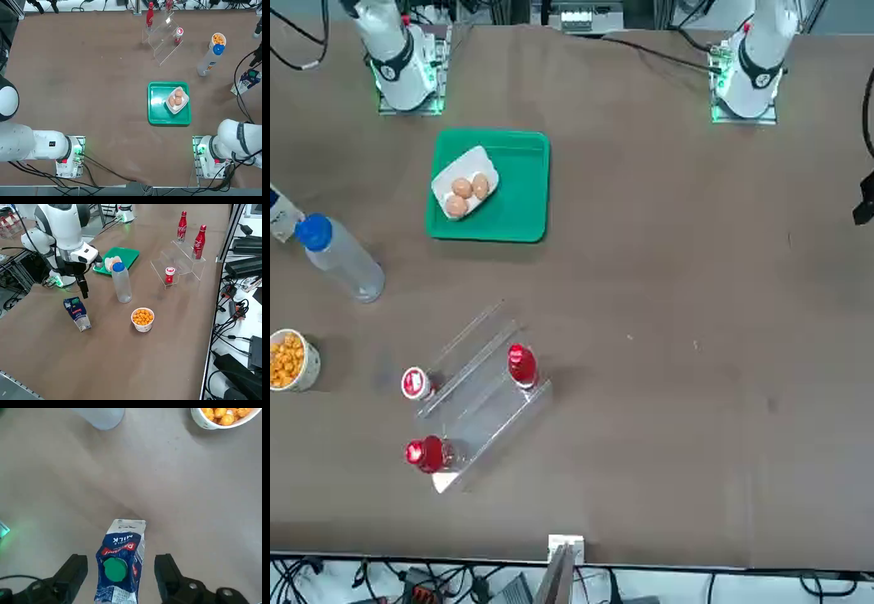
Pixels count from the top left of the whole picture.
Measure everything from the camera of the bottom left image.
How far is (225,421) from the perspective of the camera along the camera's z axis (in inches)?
10.85

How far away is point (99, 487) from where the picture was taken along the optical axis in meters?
0.390

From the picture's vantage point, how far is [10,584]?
0.510m

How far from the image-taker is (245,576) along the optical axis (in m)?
0.415

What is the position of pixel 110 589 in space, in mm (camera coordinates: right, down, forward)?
(-32, 120, 229)

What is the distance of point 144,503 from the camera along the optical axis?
0.389 m

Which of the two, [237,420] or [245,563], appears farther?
[245,563]

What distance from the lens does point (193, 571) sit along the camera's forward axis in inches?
16.77

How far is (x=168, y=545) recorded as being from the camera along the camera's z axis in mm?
413

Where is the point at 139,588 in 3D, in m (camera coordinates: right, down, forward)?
(0.021, 0.238, 0.460)

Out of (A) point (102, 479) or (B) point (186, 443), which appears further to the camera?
(A) point (102, 479)

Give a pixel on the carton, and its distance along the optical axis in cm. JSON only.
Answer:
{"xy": [121, 565], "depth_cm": 22.3}

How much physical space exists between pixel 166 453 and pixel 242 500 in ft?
0.682

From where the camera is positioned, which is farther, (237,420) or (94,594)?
(94,594)

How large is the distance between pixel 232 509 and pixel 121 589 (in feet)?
1.023

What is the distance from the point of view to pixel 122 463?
36.9 cm

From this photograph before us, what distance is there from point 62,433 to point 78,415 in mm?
56

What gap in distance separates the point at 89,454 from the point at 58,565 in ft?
1.101
